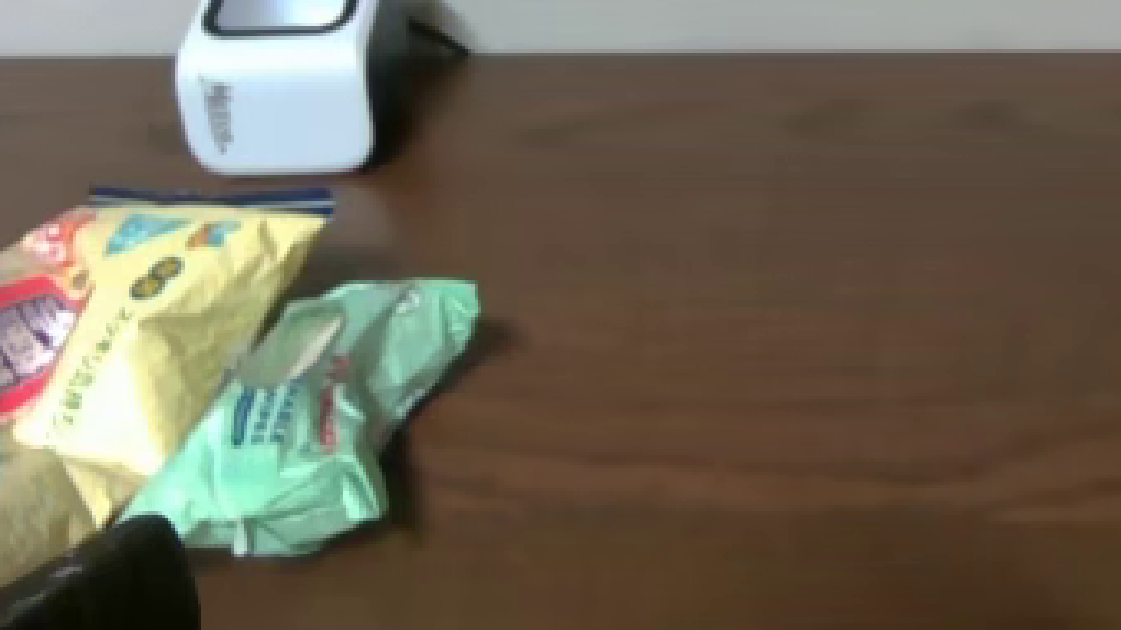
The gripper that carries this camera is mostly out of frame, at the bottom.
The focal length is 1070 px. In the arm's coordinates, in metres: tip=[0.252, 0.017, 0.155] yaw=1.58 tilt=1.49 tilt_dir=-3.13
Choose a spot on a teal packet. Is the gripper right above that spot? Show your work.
Teal packet: at (272, 479)
Going straight down, the gripper lands: below the picture
Error right in the picture ≈ -0.129 m
Error up in the picture ≈ 0.152 m
Picture right, in the arm's axes = (cos(yaw), sin(yaw)) = (cos(1.58), sin(1.58)) = (-0.009, 1.000)
Picture up, in the arm's axes = (-sin(yaw), cos(yaw)) = (-1.000, -0.009)
Move = error right × picture right + error up × picture up = -0.129 × (-0.009, 1.000) + 0.152 × (-1.000, -0.009) = (-0.151, -0.130) m
Target = tip + move = (0.252, 0.017) + (-0.151, -0.130) = (0.101, -0.113) m
Length of the move = √((-0.151)² + (-0.130)²) = 0.199 m
Lined up (within 0.02 m)? 0.199 ≥ 0.02, so no
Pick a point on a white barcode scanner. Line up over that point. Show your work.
White barcode scanner: at (291, 54)
Going straight down, the gripper lands: below the picture
Error right in the picture ≈ -0.198 m
Error up in the picture ≈ 0.387 m
Picture right, in the arm's axes = (cos(yaw), sin(yaw)) = (cos(1.58), sin(1.58)) = (-0.009, 1.000)
Picture up, in the arm's axes = (-sin(yaw), cos(yaw)) = (-1.000, -0.009)
Move = error right × picture right + error up × picture up = -0.198 × (-0.009, 1.000) + 0.387 × (-1.000, -0.009) = (-0.385, -0.201) m
Target = tip + move = (0.252, 0.017) + (-0.385, -0.201) = (-0.133, -0.184) m
Length of the move = √((-0.385)² + (-0.201)²) = 0.434 m
Lined up already (within 0.02 m)? 0.434 ≥ 0.02, so no
